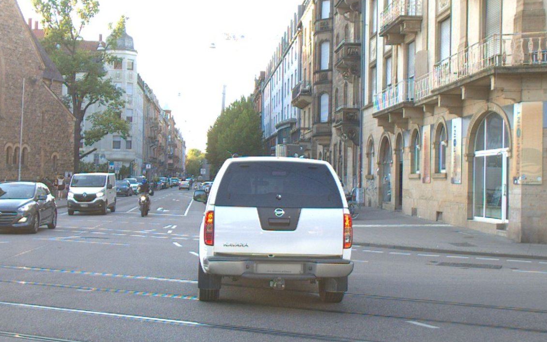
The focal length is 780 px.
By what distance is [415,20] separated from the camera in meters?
33.4

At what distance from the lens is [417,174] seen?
33304mm

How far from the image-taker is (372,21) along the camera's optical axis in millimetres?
43984

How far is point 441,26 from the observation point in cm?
3119

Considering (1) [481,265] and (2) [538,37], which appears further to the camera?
(2) [538,37]

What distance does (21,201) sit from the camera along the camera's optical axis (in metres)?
22.7

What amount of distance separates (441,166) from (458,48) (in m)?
4.83

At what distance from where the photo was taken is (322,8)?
189 feet

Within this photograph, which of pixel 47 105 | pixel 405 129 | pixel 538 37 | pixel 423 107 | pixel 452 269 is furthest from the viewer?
pixel 47 105

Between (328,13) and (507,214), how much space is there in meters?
35.5

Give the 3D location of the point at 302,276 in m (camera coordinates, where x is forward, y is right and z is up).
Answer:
(8.78, 0.32, -1.12)

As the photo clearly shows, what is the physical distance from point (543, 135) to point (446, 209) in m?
7.55

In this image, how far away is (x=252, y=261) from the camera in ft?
28.7

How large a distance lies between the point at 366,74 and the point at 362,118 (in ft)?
7.92

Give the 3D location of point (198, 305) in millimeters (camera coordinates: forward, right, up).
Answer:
(9582, -919, -1575)

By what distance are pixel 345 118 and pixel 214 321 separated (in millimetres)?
38235

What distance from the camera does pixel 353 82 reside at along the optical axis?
48619 mm

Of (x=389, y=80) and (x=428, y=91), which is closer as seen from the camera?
(x=428, y=91)

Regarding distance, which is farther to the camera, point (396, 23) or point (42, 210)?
point (396, 23)

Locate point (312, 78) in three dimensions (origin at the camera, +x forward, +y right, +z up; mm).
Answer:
(64317, 3189, 7174)

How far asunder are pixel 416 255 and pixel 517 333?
1150cm

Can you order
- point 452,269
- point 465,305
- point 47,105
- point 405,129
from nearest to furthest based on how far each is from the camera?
point 465,305 < point 452,269 < point 405,129 < point 47,105

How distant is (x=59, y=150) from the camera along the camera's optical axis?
72541 millimetres
